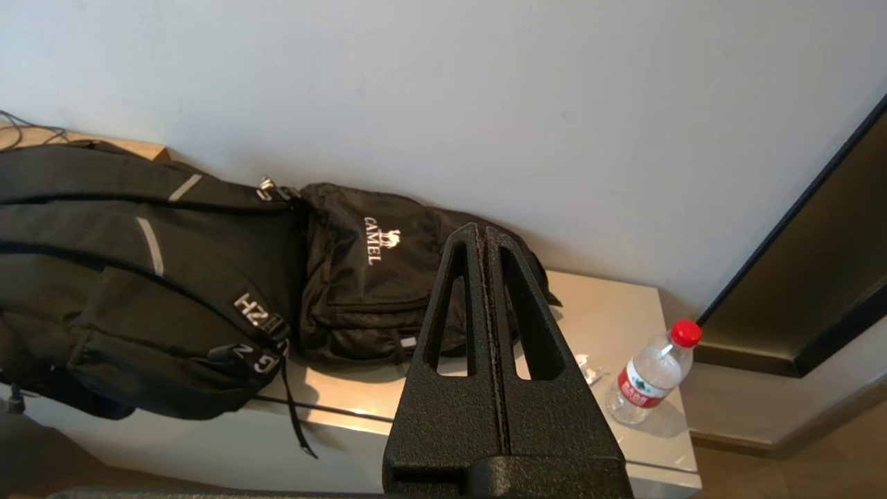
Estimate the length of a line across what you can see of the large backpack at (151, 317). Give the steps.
Physical size ≈ 31.0 cm
Edges: (151, 411), (153, 163)
Size in the image = √((153 − 151)² + (411 − 163)²) = 248 px
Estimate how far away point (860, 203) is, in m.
0.663
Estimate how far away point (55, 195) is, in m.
0.512
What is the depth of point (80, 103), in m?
0.717
